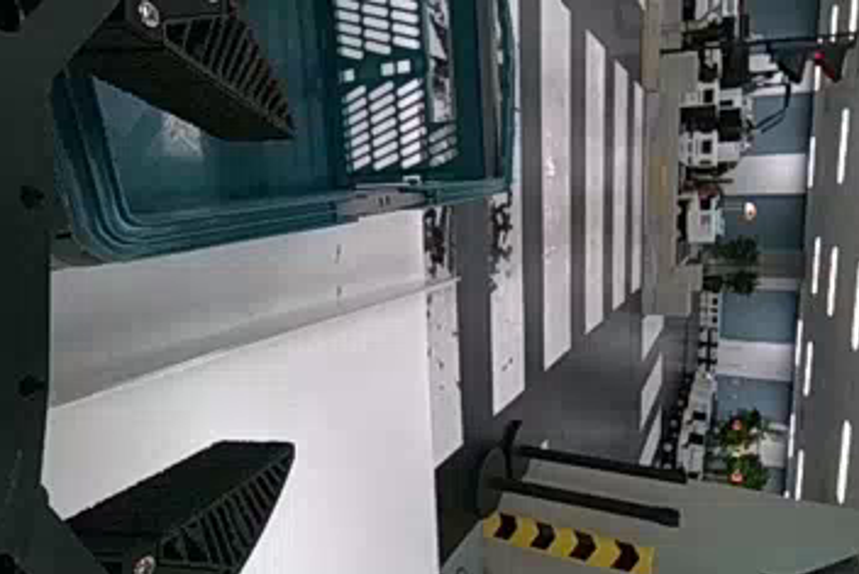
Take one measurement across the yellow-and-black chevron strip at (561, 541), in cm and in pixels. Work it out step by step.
Actual span ≈ 78.5 cm
Edges: (484, 522), (652, 564)
Span in the image = √((652 − 484)² + (564 − 522)²) = 173 px
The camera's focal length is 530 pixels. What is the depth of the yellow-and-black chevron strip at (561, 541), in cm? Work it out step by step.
Distance = focal length × actual span / span in the image = 530 × 78.5 / 173 = 240.5 cm
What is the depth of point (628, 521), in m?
2.566
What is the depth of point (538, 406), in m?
3.236
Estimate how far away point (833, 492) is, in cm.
799.4
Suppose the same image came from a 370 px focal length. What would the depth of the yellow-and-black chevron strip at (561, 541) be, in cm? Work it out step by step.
Distance = focal length × actual span / span in the image = 370 × 78.5 / 173 = 167.9 cm
